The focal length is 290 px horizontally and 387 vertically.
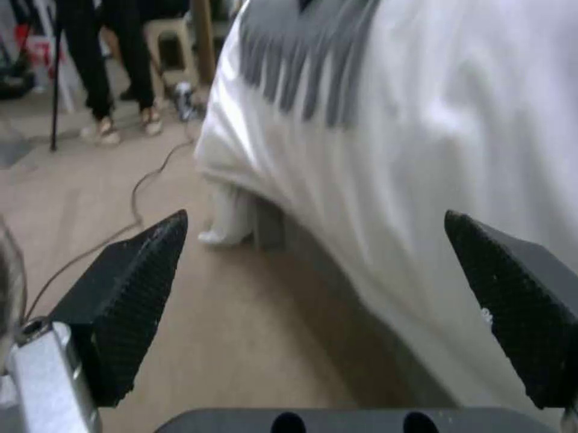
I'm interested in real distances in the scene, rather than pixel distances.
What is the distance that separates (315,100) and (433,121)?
192 millimetres

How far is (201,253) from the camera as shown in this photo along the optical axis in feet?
3.08

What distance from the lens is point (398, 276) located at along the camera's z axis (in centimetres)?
32.8

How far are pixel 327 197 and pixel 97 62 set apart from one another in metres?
1.72

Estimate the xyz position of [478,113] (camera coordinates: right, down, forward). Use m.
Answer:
(0.145, -0.060, 0.225)

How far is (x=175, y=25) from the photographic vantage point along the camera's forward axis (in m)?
2.39

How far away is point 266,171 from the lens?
0.65 m

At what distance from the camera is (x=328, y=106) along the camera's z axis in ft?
1.27

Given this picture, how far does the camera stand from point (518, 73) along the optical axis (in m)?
0.20

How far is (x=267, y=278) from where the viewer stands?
2.766ft

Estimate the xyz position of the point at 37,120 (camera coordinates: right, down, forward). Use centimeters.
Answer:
(-178.3, -50.4, 204.0)

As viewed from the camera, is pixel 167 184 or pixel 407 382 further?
pixel 167 184

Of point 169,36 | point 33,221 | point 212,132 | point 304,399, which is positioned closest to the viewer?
point 304,399

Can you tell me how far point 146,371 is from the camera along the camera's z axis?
629 mm

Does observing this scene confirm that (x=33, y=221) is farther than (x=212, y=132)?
Yes

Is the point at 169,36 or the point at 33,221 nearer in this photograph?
the point at 33,221

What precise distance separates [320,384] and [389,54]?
1.602ft

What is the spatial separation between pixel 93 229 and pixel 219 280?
56.4 centimetres

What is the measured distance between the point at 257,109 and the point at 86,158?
1.37m

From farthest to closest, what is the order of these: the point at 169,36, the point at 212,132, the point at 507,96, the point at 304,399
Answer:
the point at 169,36 > the point at 212,132 > the point at 304,399 > the point at 507,96

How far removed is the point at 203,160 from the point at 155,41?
6.284ft

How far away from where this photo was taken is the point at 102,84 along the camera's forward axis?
1.63m

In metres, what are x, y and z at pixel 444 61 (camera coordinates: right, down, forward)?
(0.131, -0.099, 0.248)
